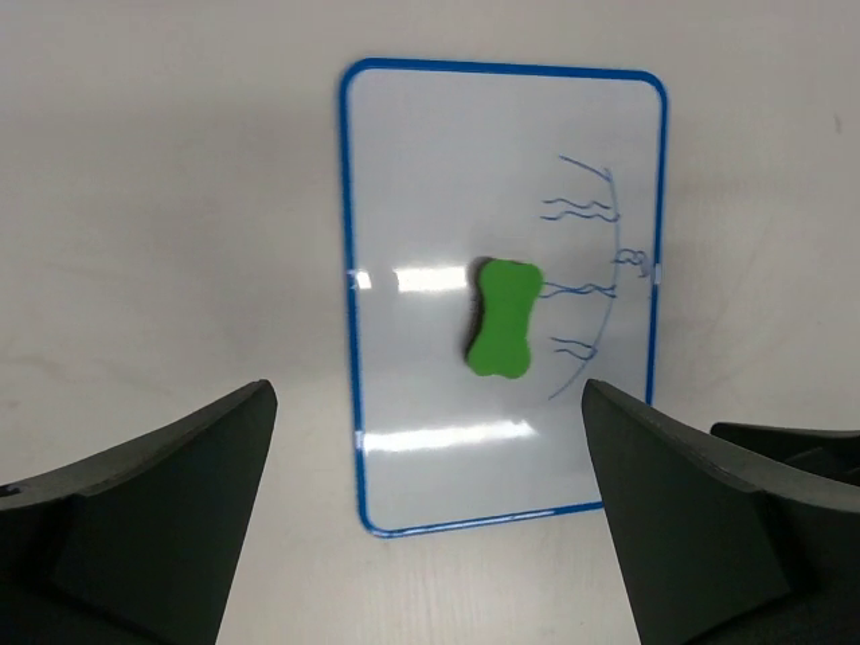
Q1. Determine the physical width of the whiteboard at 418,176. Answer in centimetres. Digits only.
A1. 21.2

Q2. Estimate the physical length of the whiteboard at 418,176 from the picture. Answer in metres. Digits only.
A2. 0.300

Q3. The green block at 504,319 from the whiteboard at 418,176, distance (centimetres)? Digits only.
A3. 10.2

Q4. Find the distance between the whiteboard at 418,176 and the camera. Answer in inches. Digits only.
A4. 12.6

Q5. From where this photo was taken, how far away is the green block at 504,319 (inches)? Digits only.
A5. 13.0

